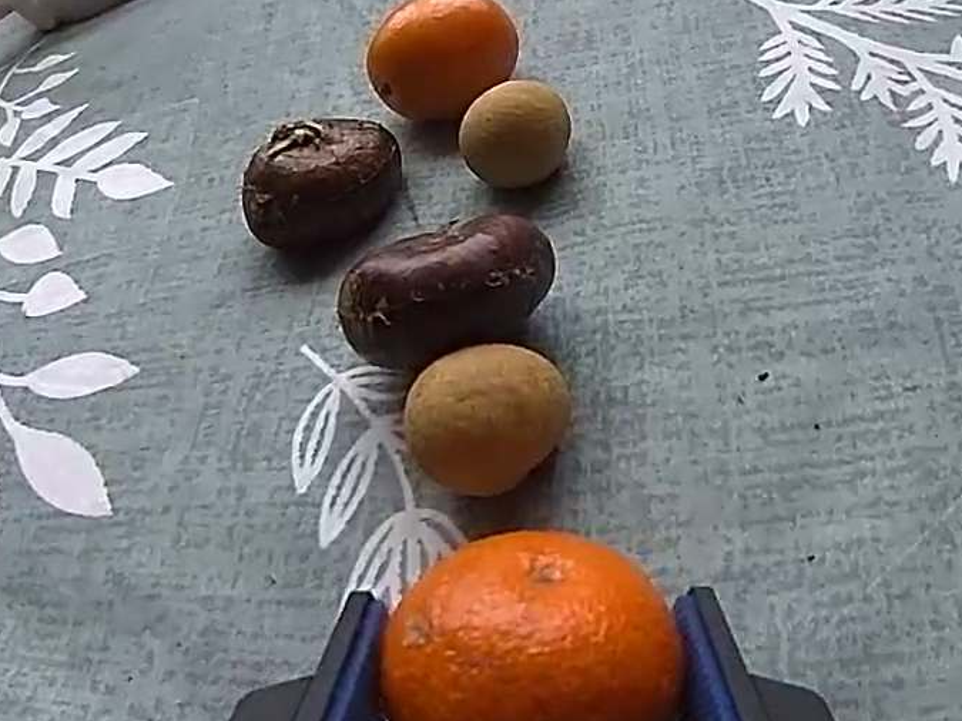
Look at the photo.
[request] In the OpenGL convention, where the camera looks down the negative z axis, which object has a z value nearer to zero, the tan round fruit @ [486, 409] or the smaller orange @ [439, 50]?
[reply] The tan round fruit
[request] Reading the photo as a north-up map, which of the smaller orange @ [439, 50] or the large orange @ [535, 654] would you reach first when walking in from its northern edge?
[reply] The smaller orange
